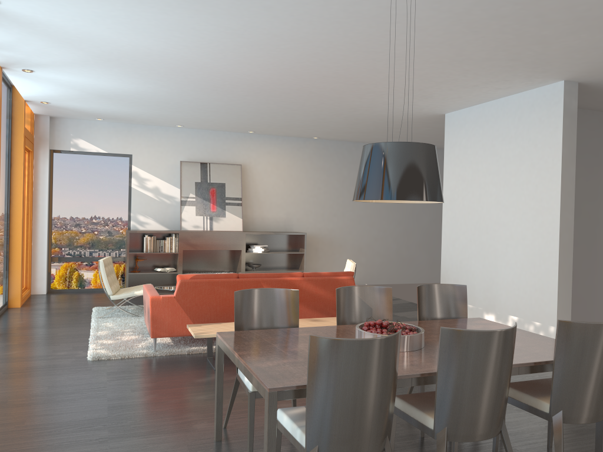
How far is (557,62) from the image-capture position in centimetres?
537

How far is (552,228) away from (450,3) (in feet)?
11.0

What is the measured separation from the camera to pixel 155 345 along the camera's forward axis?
5475mm

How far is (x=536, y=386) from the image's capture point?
127 inches

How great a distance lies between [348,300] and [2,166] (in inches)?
229

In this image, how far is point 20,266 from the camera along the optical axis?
26.0ft

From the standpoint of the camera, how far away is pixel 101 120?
956cm

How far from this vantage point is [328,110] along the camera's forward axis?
26.6 feet

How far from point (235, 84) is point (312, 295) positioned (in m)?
2.84

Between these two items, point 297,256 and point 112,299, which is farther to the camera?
point 297,256

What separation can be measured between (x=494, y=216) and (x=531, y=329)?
156 cm

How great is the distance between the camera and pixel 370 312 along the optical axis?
13.3 feet

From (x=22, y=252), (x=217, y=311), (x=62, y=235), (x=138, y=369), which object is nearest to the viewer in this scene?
(x=138, y=369)

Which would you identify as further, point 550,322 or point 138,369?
point 550,322

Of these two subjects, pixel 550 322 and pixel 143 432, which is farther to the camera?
pixel 550 322

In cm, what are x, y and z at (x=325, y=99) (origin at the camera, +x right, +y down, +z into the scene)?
(34, -172, 736)

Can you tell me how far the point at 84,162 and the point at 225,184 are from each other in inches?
103

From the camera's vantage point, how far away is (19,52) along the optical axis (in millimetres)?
5513

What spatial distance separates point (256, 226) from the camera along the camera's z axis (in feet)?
35.1

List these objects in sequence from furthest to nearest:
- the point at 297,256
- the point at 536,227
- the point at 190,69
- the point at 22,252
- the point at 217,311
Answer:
the point at 297,256 → the point at 22,252 → the point at 536,227 → the point at 190,69 → the point at 217,311

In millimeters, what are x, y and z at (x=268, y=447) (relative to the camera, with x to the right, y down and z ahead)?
(-149, 1031, 2380)

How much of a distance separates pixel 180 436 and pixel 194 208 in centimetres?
681

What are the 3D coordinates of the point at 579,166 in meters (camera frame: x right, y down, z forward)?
(4.01, -0.80, 7.55)
